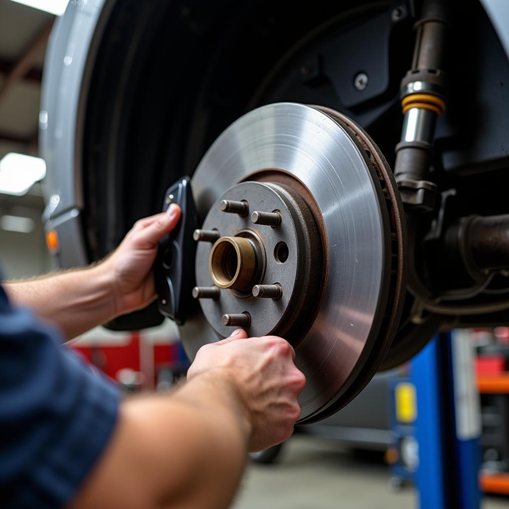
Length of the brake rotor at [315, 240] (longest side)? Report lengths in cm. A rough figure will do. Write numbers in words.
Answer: thirty-one centimetres
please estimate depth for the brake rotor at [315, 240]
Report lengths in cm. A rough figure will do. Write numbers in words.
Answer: eighty-five centimetres
